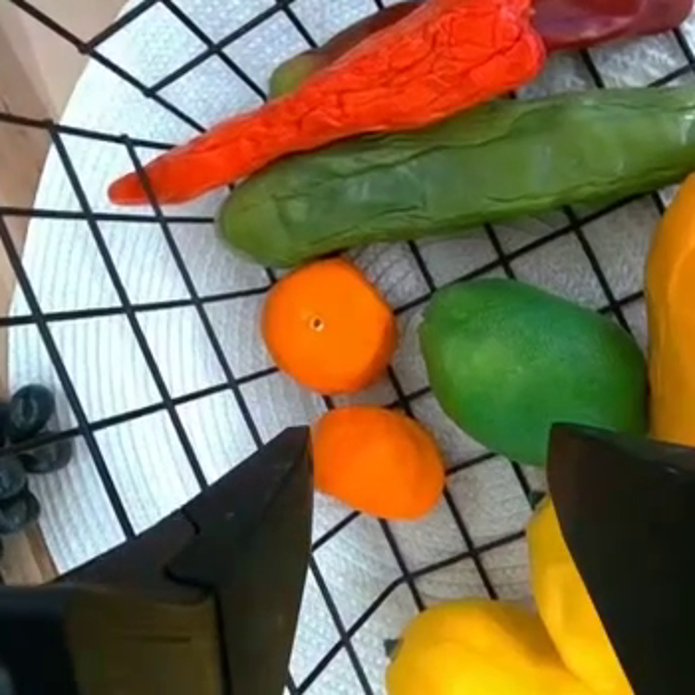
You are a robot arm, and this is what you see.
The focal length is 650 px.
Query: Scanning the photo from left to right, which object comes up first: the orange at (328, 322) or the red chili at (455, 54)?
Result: the orange
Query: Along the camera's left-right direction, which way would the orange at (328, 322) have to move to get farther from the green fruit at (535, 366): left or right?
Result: left
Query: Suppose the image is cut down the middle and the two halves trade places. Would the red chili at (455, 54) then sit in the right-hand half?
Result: no
